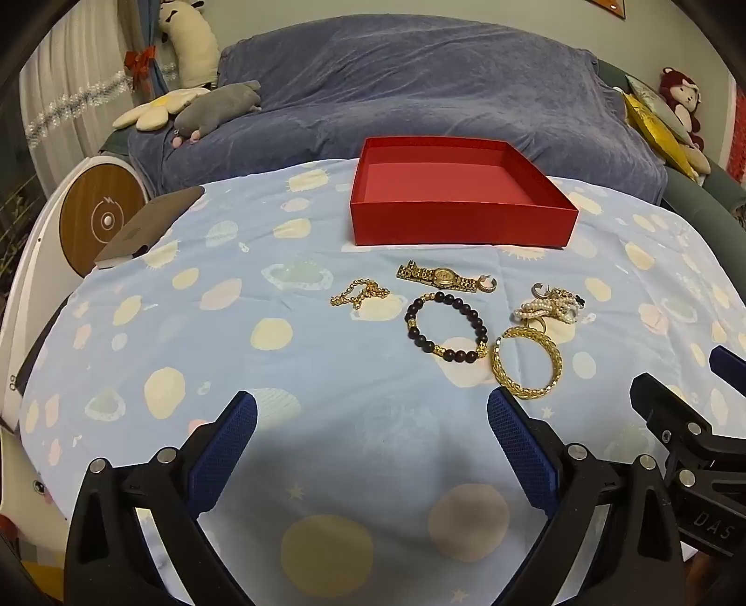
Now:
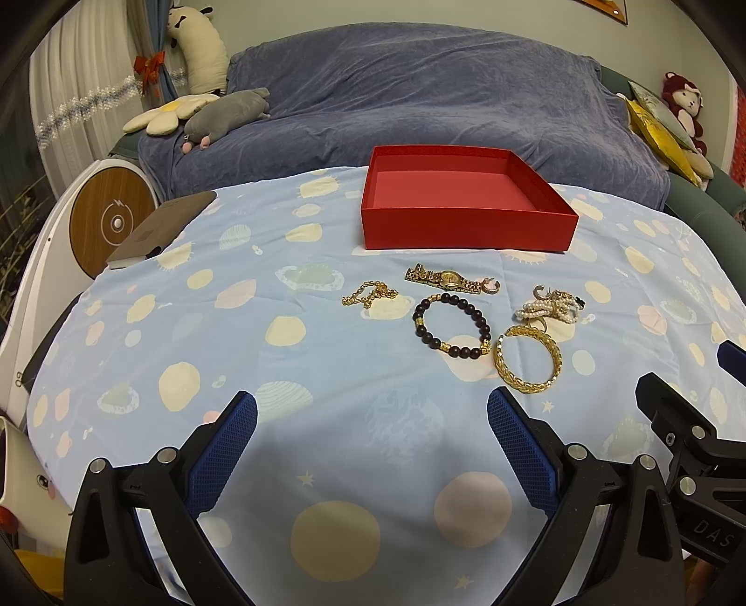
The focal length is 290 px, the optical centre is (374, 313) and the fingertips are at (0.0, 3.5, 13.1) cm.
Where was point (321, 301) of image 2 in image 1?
[309, 301]
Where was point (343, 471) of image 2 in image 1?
[334, 483]
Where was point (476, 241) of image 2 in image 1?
[472, 236]
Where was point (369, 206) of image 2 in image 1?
[360, 200]
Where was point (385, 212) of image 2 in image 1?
[376, 206]
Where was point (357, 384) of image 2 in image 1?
[347, 390]
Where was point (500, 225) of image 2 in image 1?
[497, 220]
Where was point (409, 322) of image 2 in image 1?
[401, 323]
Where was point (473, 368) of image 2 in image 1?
[469, 372]
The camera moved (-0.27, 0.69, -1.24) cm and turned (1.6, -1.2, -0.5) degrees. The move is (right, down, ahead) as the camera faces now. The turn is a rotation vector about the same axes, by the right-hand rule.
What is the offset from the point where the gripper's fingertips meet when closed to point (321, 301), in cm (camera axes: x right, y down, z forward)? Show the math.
Match in image 1: (309, 301)
Lens distortion: small
With the camera's turn undone = (309, 301) rotated by (-1.6, 1.2, 0.5) degrees = (315, 309)
Disparity in y = 309 - 301 = 8 px, too small to triangulate
Estimated depth: about 25.1 cm
Right of the camera = (x - centre x) * depth / focal length = (321 - 374) * 25.1 / 290 = -4.6 cm
Down from the camera = (y - centre y) * depth / focal length = (301 - 313) * 25.1 / 290 = -1.0 cm
Offset = (right, down, depth) - fingertips = (-4.6, -1.0, 25.1) - (0.0, 3.5, 13.1) = (-4.6, -4.5, 12.0) cm
Between the fingers? no
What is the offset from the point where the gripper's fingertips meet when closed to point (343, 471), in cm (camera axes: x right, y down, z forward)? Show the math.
Match in image 1: (334, 483)
Lens distortion: too large to triangulate
Estimated depth: about 15.4 cm
Right of the camera: about -1.8 cm
Down from the camera: about 9.4 cm
Offset = (right, down, depth) - fingertips = (-1.8, 9.4, 15.4) - (0.0, 3.5, 13.1) = (-1.8, 5.9, 2.3) cm
Between the fingers? no
